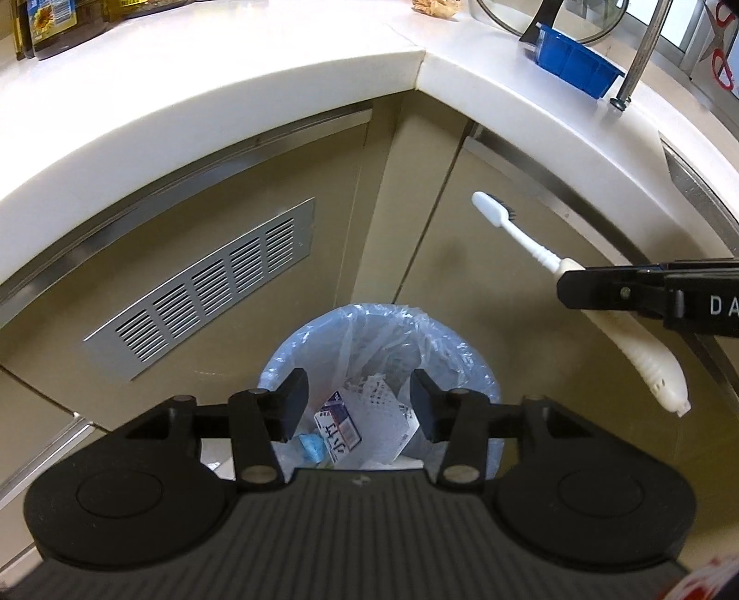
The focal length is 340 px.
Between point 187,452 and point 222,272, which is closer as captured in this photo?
point 187,452

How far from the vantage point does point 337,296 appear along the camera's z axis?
50.7cm

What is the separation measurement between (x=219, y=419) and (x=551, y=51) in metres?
0.472

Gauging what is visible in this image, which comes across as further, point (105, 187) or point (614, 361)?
point (614, 361)

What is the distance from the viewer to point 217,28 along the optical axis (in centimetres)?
21.3

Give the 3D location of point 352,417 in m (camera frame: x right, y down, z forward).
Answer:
(-0.009, 0.145, 0.384)

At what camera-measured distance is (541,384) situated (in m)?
0.342

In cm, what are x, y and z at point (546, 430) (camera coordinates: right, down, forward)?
(4.6, 3.4, 7.1)

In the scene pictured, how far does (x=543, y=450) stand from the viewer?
62 mm

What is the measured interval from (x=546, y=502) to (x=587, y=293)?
11.5 cm

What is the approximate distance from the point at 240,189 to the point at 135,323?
5.06 inches

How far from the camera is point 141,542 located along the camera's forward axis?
0.118 feet

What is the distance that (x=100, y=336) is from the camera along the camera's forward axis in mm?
195

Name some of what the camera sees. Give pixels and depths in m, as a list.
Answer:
- small printed carton (340, 427): 0.373 m
- vent grille (203, 296): 0.270 m
- blue bag (462, 360): 0.349 m
- toothbrush (522, 238): 0.176 m

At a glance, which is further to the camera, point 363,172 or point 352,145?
point 363,172

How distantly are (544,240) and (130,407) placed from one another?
1.375ft

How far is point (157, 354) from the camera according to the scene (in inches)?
10.35

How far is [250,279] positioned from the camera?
12.17 inches
